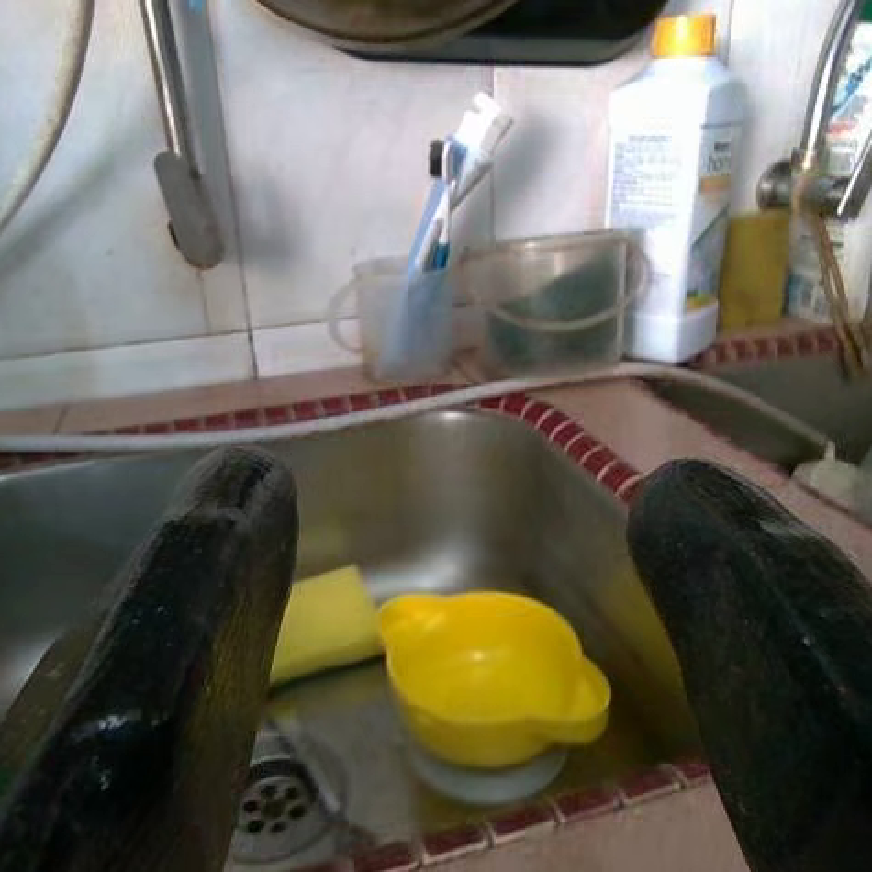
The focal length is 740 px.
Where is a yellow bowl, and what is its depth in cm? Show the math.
Position in the image: (491, 674)
Edges: (489, 592), (501, 768)
Size in the image = sqrt((501 - 489)^2 + (768 - 592)^2) = 176 px
Real size ≈ 10.3 cm
Depth = focal length * real size / size in the image = 740 * 10.3 / 176 = 43.3 cm
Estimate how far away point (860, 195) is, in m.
0.546
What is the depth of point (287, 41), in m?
0.473
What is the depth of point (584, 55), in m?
0.518
